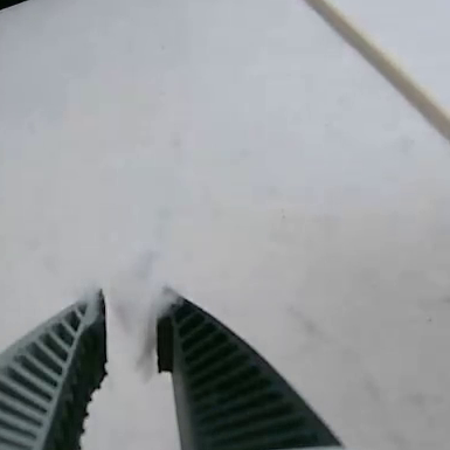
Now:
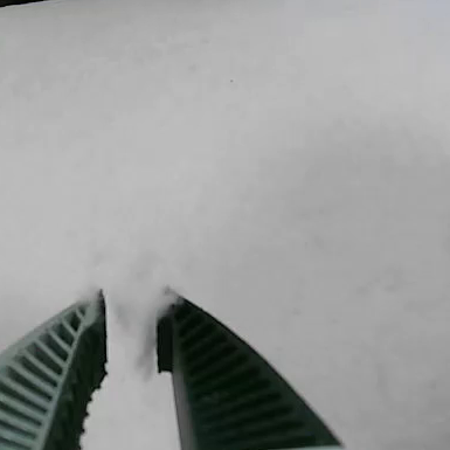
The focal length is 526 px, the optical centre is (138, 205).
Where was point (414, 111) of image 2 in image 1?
[133, 117]
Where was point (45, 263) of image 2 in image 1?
out of view
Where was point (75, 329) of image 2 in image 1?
on the gripper
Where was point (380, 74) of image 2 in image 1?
[102, 89]
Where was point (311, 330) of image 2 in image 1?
hidden
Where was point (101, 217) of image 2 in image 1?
out of view
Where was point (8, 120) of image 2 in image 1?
out of view
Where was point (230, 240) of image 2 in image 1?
out of view
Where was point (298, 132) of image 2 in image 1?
[34, 161]
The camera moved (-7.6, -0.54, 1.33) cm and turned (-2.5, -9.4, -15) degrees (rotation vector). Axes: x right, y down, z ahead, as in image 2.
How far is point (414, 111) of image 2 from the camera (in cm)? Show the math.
In image 1: (133, 117)
Lens distortion: small
With the camera's turn undone = (133, 117) rotated by (2.5, 9.4, 15) degrees = (246, 105)
Disparity in x = 246 - 414 = -168 px
Pixels from centre = 246 - 138 = 108 px
Depth = (focal length × move right - pixels from centre × move ahead) / disparity = (526 × (-7.6) - 108 × 1.33) / (-168) = (-3997.6 - 143.64) / (-168) = -4141.24 / (-168) = 24.7 cm
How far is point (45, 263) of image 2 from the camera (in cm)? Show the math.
In image 1: out of view, so can't triangulate
Depth by eye ≈ 23.0 cm
